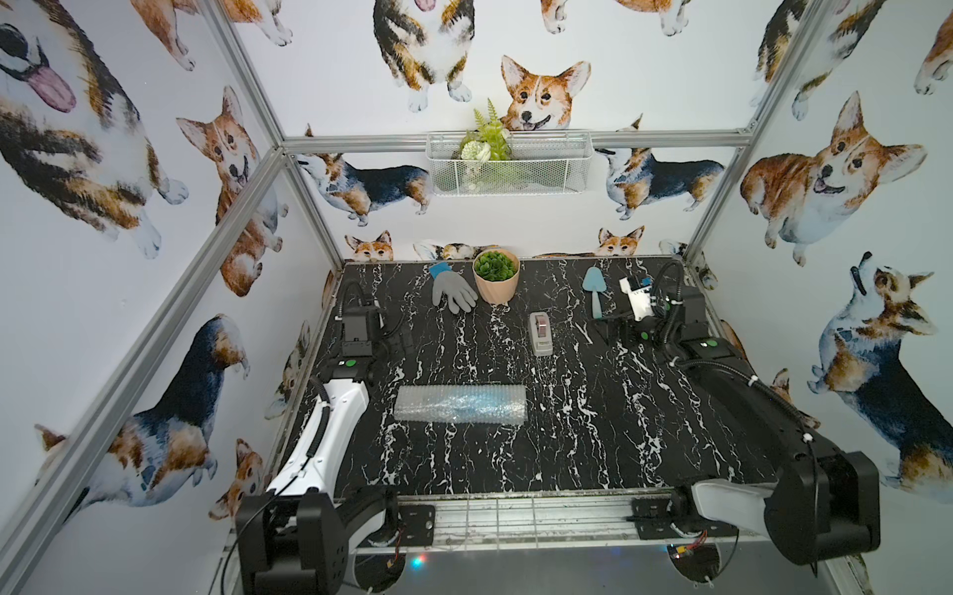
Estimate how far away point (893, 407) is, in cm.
64.1
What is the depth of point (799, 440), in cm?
44.6
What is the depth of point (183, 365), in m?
0.64
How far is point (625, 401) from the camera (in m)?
0.92
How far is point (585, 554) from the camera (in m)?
0.73
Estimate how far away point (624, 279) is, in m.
0.75
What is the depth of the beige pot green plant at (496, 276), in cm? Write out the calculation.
Opposite edges: (496, 249), (496, 304)
True size: about 16.5 cm
Size in the image = 304 - 249 = 55 px
Focal length: about 370 px
Depth = focal length * true size / size in the image = 370 * 16.5 / 55 = 111.0 cm
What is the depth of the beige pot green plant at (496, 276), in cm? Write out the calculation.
Opposite edges: (474, 276), (518, 276)
True size: about 12.4 cm
Size in the image = 518 - 474 = 44 px
Depth = focal length * true size / size in the image = 370 * 12.4 / 44 = 104.3 cm
